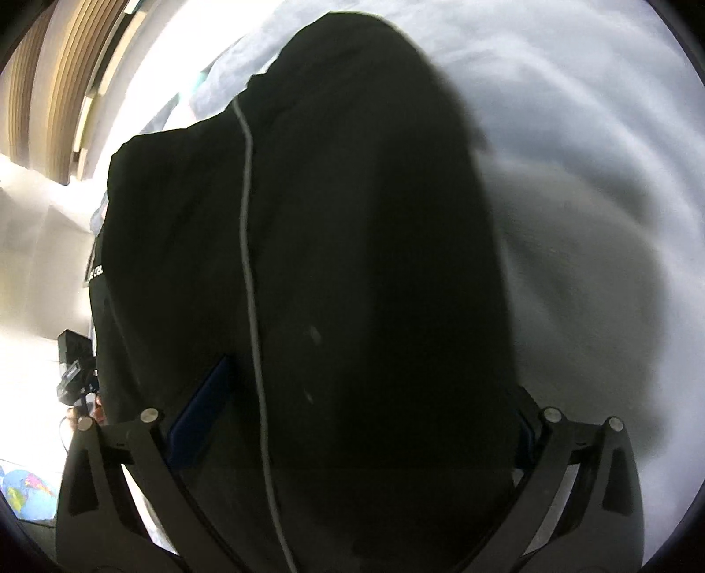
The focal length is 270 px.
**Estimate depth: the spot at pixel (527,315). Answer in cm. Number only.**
8.6

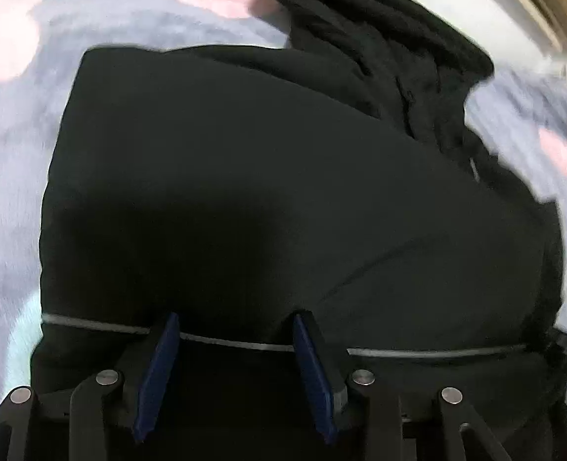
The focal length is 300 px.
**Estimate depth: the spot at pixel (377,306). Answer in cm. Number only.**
13.3

